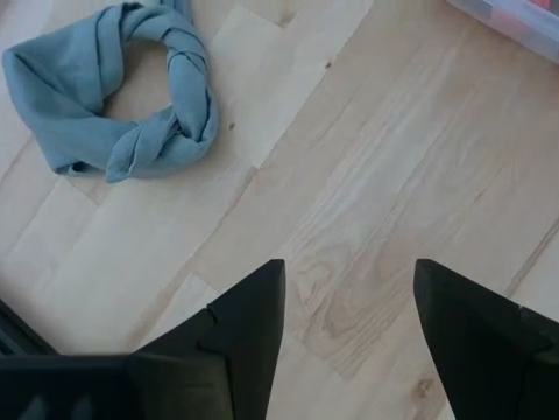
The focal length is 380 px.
Operator: what is distance of point (294, 224) to the camera
Answer in a sentence.
Robot: It's 27.2cm away.
Operator: How far into the scene is point (360, 183), counting from the camera? Tell me briefly.
Robot: Depth: 26.2cm.
Operator: How far back from the lens is point (483, 398)? Tell me briefly.
Robot: Maybe 6.6cm.
Operator: At what distance from the camera does point (292, 78) appear? Tell me briefly.
Robot: About 28.2cm from the camera.
Operator: Now find how far point (360, 183) is from point (176, 62). Answer in a sentence.
Robot: I'd say 15.8cm.
